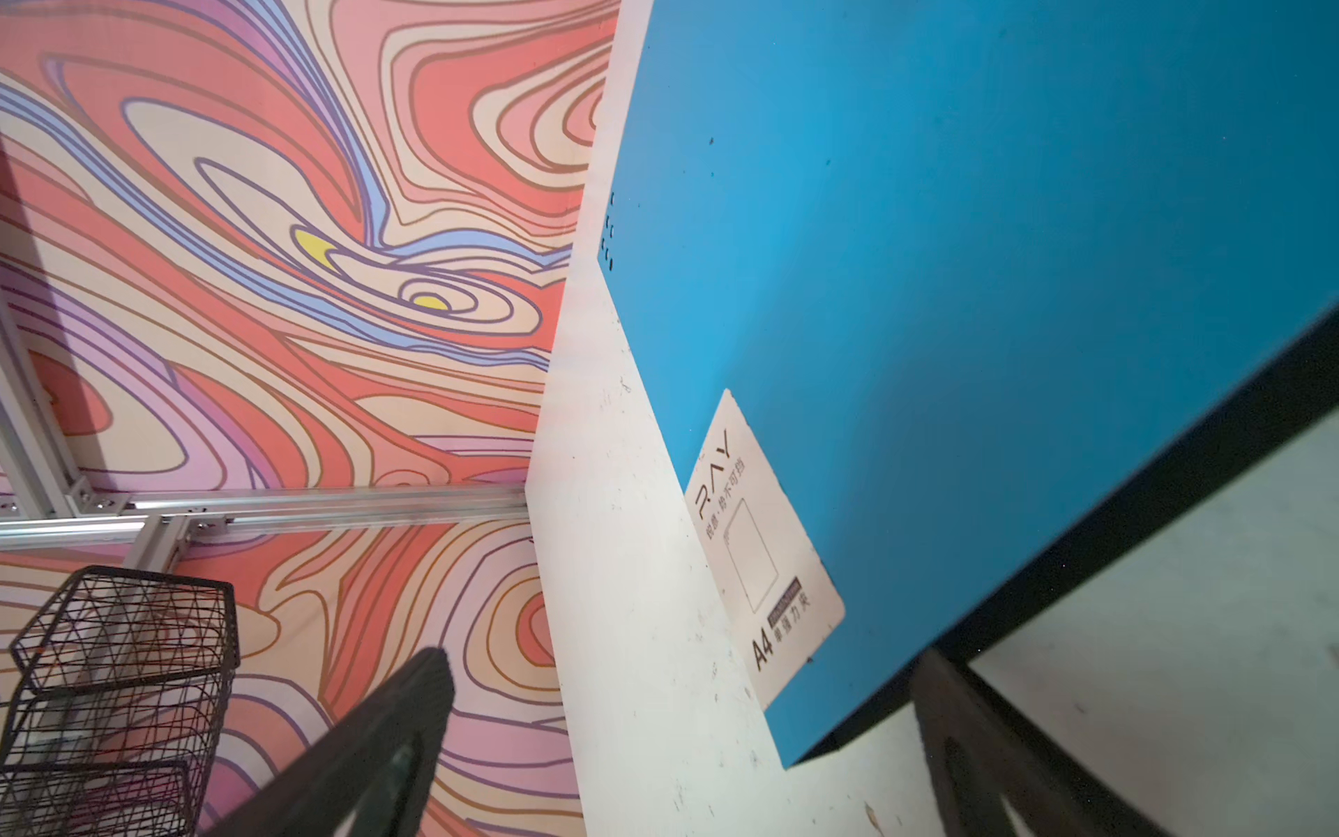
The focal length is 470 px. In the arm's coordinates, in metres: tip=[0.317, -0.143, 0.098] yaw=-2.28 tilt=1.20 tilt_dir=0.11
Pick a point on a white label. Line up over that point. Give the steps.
White label: at (778, 594)
Going straight down, the gripper lands at: (932, 633)
Offset right in the image ≈ -0.018 m
Offset up in the image ≈ 0.011 m
Image right, in the arm's axes = (cos(yaw), sin(yaw)) = (cos(-2.28), sin(-2.28)) = (-0.651, -0.759)
Image up, in the arm's axes = (-sin(yaw), cos(yaw)) = (0.759, -0.651)
Move = offset right × image right + offset up × image up = -0.018 × (-0.651, -0.759) + 0.011 × (0.759, -0.651) = (0.020, 0.007) m
New position = tip + move = (0.317, -0.143) + (0.020, 0.007) = (0.337, -0.136) m
Length of the move = √(0.020² + 0.007²) = 0.021 m
Lined up to begin with (within 0.02 m)? 0.021 ≥ 0.02, so no
